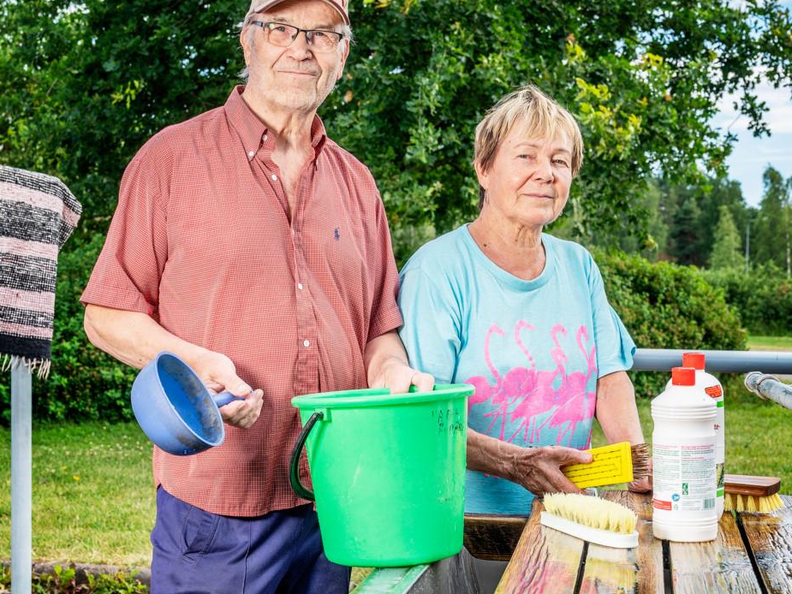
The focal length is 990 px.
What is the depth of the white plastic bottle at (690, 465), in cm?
168.3
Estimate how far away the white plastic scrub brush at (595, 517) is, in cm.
171.8
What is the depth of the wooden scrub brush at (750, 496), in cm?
194.3
